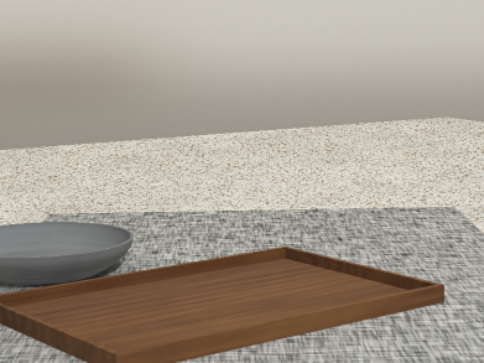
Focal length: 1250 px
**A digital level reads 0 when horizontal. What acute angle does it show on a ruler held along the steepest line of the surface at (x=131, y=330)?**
0°

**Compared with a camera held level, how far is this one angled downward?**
9°

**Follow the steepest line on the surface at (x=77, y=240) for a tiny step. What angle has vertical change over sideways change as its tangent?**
43°

